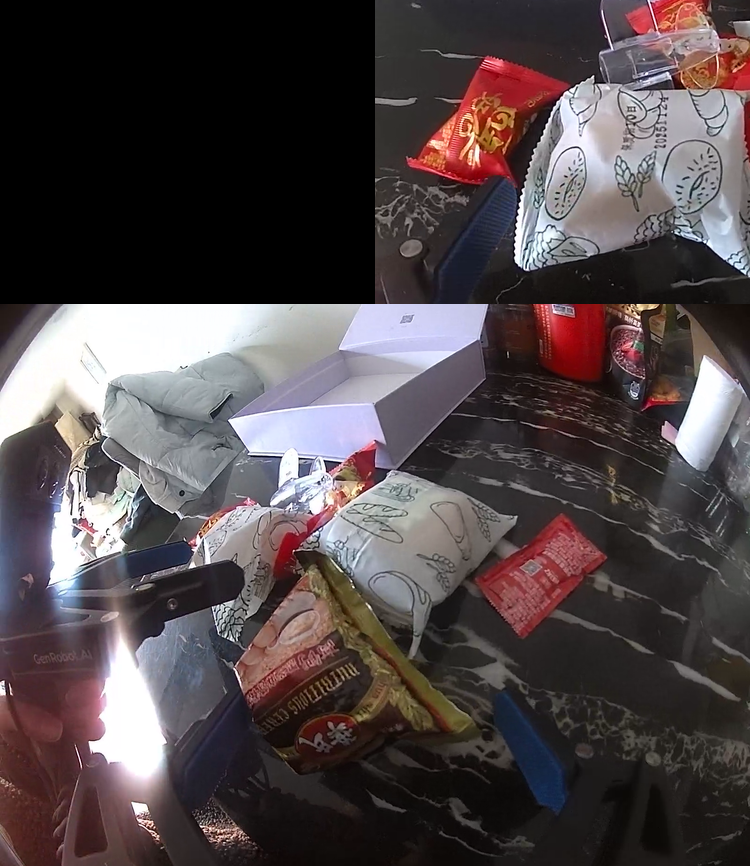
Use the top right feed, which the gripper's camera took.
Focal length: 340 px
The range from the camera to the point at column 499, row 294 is 14.4 cm.
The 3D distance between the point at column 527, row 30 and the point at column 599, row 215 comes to 12.7 cm.
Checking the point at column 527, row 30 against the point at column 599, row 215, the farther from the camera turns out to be the point at column 527, row 30.
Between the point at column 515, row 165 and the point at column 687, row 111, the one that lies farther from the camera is the point at column 515, row 165.
